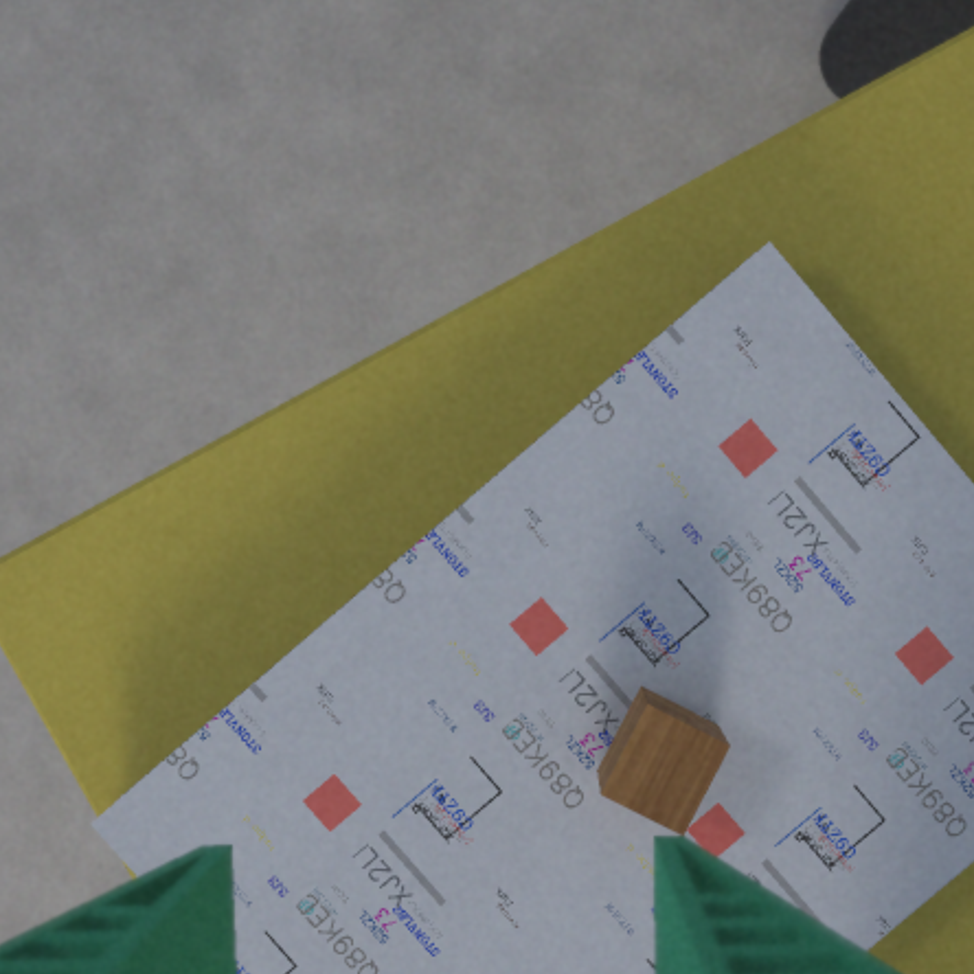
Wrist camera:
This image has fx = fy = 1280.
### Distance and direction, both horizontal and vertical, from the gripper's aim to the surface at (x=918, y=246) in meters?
right by 0.120, up by 0.093

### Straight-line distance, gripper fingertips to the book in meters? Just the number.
0.228

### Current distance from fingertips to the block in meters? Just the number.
0.207

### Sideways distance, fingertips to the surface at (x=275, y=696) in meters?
left by 0.062

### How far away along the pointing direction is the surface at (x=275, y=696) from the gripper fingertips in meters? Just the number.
0.222

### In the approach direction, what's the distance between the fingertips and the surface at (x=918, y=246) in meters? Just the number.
0.246

